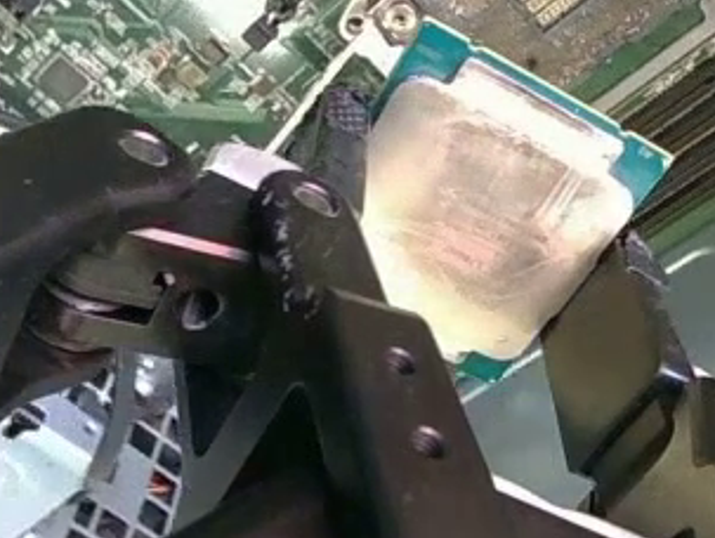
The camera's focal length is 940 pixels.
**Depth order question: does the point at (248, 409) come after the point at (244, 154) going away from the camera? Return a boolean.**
false

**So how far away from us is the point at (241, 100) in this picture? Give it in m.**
0.272 m

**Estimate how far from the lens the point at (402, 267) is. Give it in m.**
0.149 m

